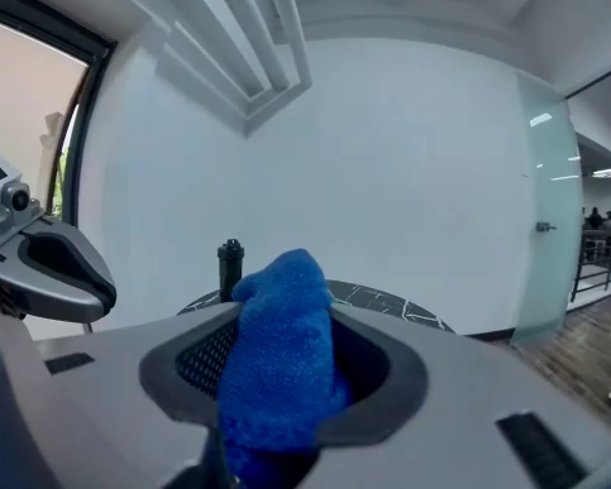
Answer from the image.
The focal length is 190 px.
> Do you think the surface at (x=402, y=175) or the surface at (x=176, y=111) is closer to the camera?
surface at (x=176, y=111)
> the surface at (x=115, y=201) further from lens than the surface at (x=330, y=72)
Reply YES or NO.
NO
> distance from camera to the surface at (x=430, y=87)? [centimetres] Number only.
100.8
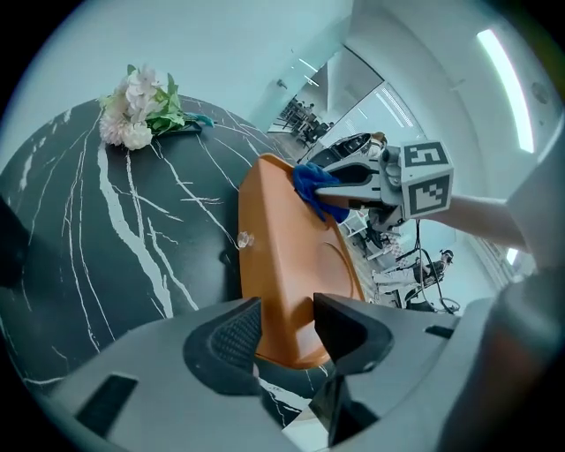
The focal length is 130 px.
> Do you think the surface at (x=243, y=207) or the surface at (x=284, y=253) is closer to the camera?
surface at (x=284, y=253)
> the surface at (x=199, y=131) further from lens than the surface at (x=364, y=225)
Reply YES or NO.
NO
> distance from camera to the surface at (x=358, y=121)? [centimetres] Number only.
177.8
